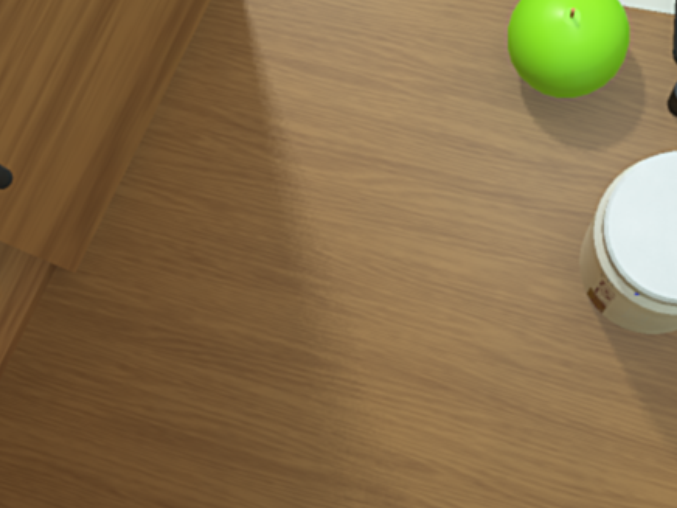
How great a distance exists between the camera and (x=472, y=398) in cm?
71.0

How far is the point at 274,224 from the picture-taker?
74.6 cm

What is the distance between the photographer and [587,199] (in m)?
0.72

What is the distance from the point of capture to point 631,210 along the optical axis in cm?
59.1

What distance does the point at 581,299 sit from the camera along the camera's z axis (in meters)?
0.71

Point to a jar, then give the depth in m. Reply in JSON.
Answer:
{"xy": [670, 243], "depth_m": 0.586}

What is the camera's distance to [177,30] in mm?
746

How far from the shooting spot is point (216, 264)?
747mm
